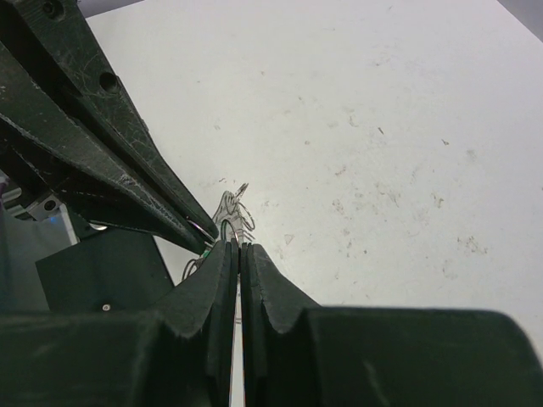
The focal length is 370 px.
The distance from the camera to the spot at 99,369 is 3 centimetres.
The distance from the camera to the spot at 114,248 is 42 centimetres.
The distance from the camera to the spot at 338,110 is 54 centimetres.
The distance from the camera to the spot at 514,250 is 48 centimetres.
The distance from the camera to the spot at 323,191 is 49 centimetres.
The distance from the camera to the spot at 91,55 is 14 centimetres.
